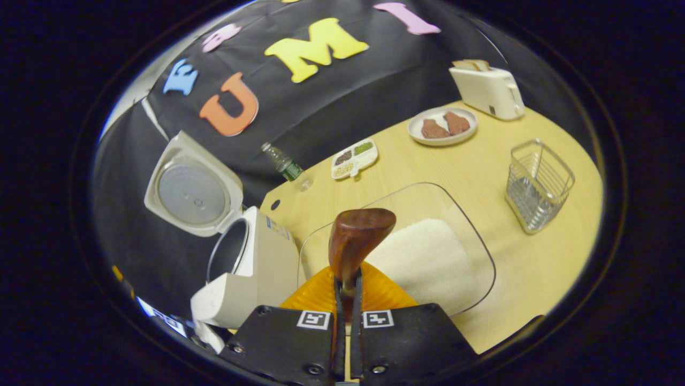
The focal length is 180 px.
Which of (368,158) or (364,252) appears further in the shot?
(368,158)

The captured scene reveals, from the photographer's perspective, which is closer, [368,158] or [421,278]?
[421,278]

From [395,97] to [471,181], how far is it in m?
0.517

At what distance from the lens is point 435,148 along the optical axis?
1.242ft

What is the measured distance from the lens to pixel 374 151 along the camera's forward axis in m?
0.504

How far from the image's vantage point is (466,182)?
0.879 feet

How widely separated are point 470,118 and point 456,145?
0.136 m

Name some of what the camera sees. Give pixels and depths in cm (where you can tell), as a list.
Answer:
- toaster (487, 88)
- cooker (257, 268)
- plastic bottle (284, 163): 51.8 cm
- wire chopstick holder (537, 184)
- wooden spoon (357, 238): 8.2 cm
- wooden table (481, 171): 25.7 cm

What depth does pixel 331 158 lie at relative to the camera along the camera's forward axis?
0.668m

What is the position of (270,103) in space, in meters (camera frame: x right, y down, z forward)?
(-0.316, -0.452, 0.580)

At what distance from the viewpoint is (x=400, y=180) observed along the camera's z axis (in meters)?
0.377

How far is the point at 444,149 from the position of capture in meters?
0.359

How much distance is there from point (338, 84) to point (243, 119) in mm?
452

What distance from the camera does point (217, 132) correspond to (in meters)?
0.602

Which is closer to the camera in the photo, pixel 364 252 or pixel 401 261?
pixel 364 252

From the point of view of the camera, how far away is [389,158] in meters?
0.456

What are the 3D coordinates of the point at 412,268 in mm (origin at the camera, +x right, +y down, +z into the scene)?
(100, 120, 219)

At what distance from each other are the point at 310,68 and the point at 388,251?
748mm
